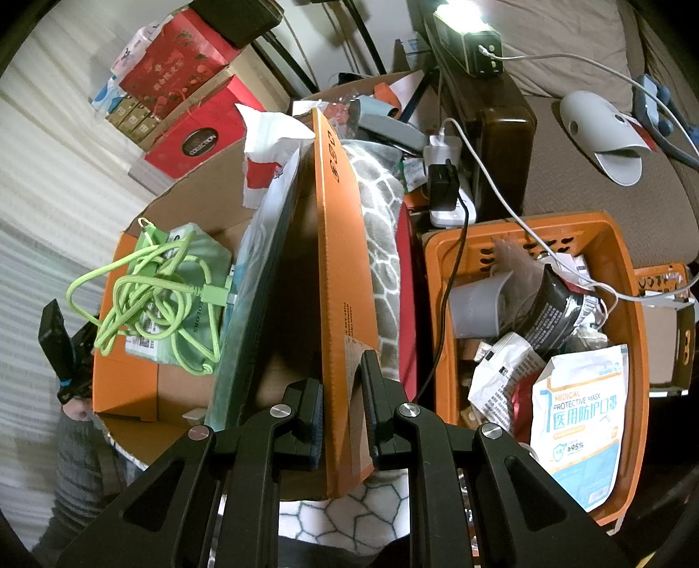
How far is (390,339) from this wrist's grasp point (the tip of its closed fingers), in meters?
0.082

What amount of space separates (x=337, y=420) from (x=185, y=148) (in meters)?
0.734

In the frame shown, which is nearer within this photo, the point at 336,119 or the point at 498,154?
the point at 498,154

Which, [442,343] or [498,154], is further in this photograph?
[498,154]

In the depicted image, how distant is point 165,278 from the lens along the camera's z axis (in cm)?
15.6

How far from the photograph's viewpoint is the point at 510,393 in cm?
19.4

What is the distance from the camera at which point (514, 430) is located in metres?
0.178

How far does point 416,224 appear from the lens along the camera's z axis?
16.99 inches

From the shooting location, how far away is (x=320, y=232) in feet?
0.406

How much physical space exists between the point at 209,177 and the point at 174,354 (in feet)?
0.557

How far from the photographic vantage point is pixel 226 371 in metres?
0.114

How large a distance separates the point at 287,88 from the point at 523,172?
823 millimetres

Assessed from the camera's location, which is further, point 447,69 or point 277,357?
point 447,69

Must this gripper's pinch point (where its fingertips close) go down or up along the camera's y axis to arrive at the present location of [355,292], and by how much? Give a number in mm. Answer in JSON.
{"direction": "up", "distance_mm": 35}

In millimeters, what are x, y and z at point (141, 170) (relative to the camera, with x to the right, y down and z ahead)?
(-617, -369, 594)

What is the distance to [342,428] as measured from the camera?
3.72 inches

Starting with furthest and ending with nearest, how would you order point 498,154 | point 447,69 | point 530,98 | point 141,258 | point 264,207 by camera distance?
point 530,98, point 447,69, point 498,154, point 141,258, point 264,207

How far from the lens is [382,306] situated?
0.209 metres

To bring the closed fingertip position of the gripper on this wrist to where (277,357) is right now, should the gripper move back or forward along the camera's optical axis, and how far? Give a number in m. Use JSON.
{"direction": "forward", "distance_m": 0.065}

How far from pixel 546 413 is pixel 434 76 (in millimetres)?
657

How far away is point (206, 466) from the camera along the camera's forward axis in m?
0.054

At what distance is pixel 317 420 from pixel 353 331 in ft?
0.178

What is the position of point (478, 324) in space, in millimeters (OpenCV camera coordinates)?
(132, 34, 237)

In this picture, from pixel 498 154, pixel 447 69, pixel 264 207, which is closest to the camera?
pixel 264 207

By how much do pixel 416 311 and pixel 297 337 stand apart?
0.562 ft

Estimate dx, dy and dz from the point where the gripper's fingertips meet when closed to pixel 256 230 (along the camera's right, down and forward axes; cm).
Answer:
(-5.5, -7.4, 3.1)

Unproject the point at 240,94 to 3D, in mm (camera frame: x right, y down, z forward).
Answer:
(-233, -445, 460)
